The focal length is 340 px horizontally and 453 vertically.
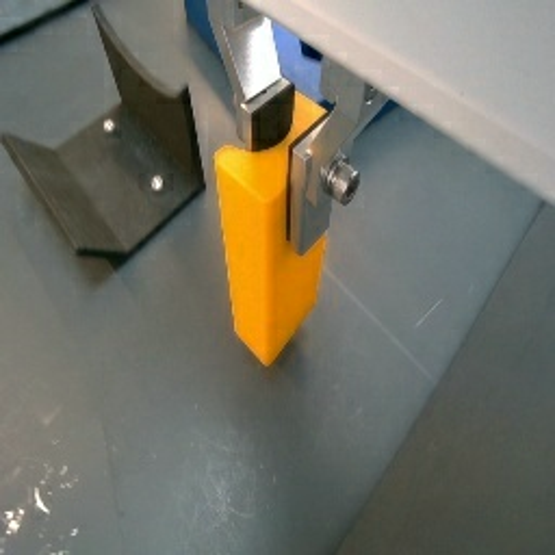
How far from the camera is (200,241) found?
0.267 meters

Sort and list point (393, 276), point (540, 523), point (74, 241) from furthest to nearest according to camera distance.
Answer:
point (393, 276) > point (74, 241) > point (540, 523)

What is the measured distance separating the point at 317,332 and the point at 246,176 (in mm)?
120

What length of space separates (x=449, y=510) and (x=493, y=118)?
0.148 metres

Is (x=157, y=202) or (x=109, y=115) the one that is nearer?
(x=157, y=202)

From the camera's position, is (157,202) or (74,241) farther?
(157,202)

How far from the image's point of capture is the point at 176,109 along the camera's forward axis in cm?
24.1

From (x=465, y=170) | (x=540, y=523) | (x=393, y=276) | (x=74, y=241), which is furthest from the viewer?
(x=465, y=170)

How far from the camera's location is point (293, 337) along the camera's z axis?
234 mm

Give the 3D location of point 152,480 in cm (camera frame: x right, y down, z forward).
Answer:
(-7.0, 9.0, 19.8)

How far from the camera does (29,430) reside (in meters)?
0.210

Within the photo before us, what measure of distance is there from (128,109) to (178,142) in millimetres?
87

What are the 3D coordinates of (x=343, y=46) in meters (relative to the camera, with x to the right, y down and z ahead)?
(0.017, -0.040, 0.078)

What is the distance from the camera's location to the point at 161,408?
0.215 metres

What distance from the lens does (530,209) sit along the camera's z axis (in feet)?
0.914

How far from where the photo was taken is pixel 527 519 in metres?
0.138

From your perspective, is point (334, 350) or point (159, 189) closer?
point (334, 350)

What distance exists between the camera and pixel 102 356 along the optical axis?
229mm

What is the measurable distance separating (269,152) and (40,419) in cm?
19.3

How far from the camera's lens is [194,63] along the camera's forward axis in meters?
0.359

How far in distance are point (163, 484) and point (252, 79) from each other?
17.3cm

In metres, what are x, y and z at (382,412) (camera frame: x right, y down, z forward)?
(0.070, 0.064, 0.213)

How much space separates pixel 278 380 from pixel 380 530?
3.37 inches
